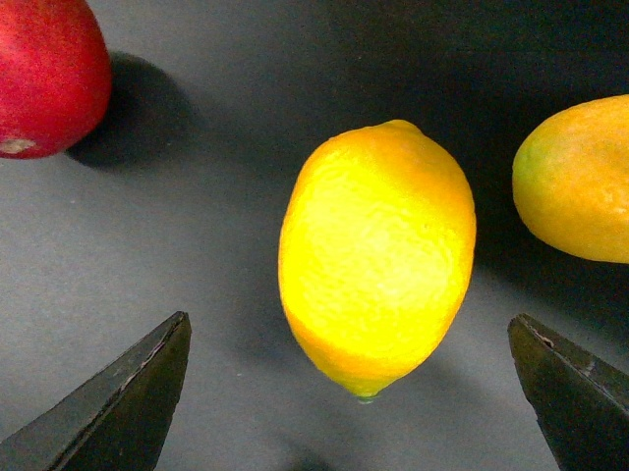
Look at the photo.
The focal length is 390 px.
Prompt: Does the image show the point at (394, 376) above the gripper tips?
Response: No

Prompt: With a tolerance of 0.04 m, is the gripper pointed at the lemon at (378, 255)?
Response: Yes

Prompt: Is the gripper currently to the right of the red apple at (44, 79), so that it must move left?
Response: Yes

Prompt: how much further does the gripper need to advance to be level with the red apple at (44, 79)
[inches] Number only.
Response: 3

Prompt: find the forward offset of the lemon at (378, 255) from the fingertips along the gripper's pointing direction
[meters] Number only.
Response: 0.01

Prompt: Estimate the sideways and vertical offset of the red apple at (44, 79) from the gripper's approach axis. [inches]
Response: 4 left, then 2 up

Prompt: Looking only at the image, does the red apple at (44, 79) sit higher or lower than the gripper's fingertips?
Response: Higher

